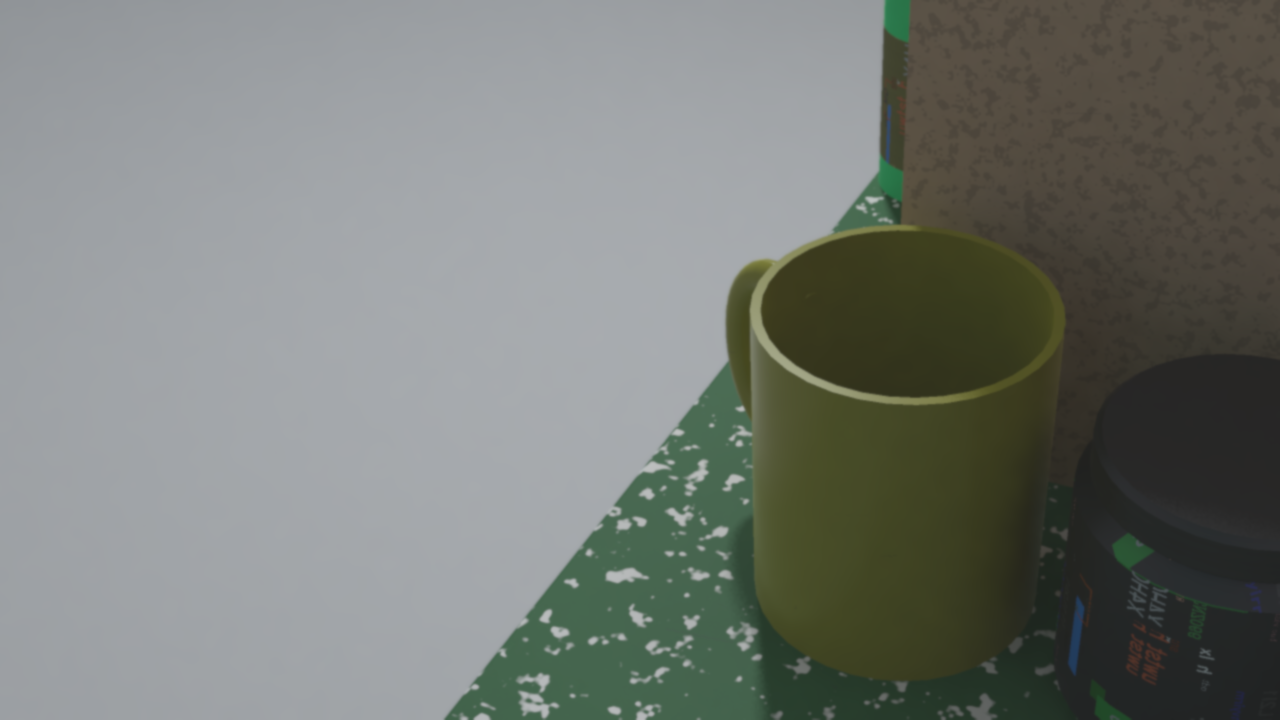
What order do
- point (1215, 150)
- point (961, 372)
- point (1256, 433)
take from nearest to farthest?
point (1256, 433), point (1215, 150), point (961, 372)

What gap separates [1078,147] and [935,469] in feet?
0.375

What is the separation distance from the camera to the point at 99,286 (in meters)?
2.075

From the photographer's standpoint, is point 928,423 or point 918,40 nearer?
point 928,423

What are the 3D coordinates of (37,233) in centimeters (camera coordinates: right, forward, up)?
(-71.8, 217.5, 15.1)

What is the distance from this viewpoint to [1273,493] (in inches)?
18.54

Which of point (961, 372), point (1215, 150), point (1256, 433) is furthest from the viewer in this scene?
point (961, 372)

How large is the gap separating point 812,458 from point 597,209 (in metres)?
1.657

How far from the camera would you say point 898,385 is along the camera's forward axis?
0.593 metres

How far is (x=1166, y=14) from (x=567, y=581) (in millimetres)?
255

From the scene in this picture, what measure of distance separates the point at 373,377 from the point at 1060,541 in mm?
1377

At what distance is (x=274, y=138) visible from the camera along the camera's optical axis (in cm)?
233.2

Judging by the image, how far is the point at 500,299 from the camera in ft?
6.607

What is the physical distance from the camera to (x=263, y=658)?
5.209 ft

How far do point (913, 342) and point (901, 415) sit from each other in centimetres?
9.5

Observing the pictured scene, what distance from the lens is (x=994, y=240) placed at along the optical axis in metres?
0.576

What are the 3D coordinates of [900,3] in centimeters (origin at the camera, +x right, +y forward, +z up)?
(10.3, 72.1, 14.1)

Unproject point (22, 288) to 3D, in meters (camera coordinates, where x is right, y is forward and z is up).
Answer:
(-0.704, 2.080, 0.082)

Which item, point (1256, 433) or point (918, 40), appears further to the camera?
point (918, 40)

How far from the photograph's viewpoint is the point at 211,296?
6.717ft

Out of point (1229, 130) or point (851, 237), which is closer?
point (1229, 130)

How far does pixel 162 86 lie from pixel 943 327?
206.0 centimetres

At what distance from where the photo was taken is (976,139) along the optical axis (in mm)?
558
